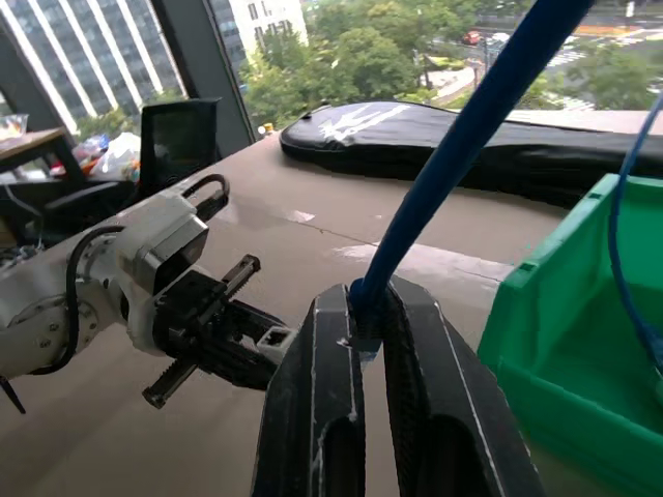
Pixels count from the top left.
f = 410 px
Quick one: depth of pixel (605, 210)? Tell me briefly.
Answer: From the lens, pixel (605, 210) is about 10.9 inches away.
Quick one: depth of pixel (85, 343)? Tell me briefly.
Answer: From the lens, pixel (85, 343) is about 10.9 inches away.
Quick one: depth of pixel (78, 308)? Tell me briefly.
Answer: From the lens, pixel (78, 308) is about 10.4 inches away.
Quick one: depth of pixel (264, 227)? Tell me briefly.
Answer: From the lens, pixel (264, 227) is about 20.6 inches away.
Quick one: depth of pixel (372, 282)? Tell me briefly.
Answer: From the lens, pixel (372, 282) is about 3.3 inches away.
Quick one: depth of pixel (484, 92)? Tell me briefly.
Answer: From the lens, pixel (484, 92) is about 2.4 inches away.
